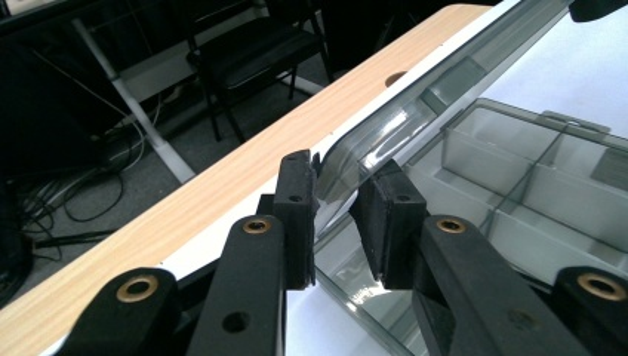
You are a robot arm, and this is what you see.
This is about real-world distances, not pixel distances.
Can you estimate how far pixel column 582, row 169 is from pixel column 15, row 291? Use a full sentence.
Measured in 3D, the distance from pixel column 15, row 291 to pixel column 582, row 169 is 158.8 centimetres.
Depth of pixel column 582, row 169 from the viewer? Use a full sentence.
The distance between the camera and pixel column 582, row 169 comes out to 23.3 centimetres.
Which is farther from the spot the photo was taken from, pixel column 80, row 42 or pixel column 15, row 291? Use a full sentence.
Of the two, pixel column 80, row 42 and pixel column 15, row 291, the farther is pixel column 80, row 42.
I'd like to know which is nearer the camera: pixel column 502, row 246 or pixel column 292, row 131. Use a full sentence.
In the depth comparison of pixel column 502, row 246 and pixel column 292, row 131, the closer one is pixel column 502, row 246.
